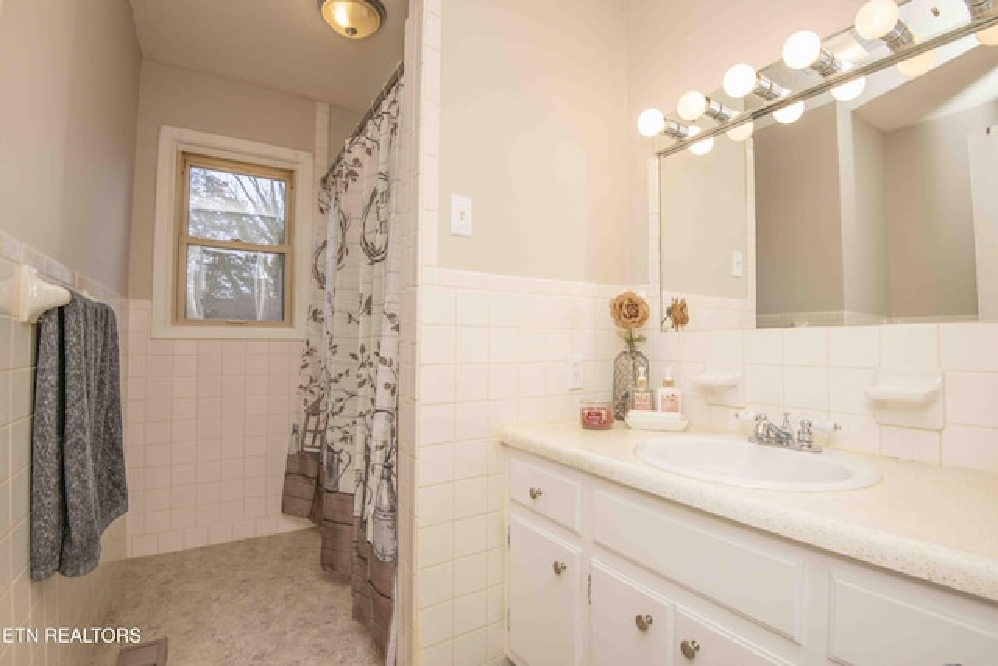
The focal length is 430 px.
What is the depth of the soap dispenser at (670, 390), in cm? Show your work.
Endpoints: (668, 367), (668, 412)
Actual size ~ 14.7 cm
Apparent size = 412 - 367 = 45 px
Distance = focal length * actual size / apparent size = 430 * 14.7 / 45 = 140.5 cm
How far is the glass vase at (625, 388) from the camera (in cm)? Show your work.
Endpoints: (626, 349), (622, 419)
Actual size ~ 25.0 cm
Apparent size = sqrt((626 - 622)**2 + (419 - 349)**2) = 70 px
Distance = focal length * actual size / apparent size = 430 * 25.0 / 70 = 153.6 cm
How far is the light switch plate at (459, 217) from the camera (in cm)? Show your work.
Endpoints: (461, 195), (461, 235)
Actual size ~ 12.3 cm
Apparent size = 235 - 195 = 40 px
Distance = focal length * actual size / apparent size = 430 * 12.3 / 40 = 132.2 cm
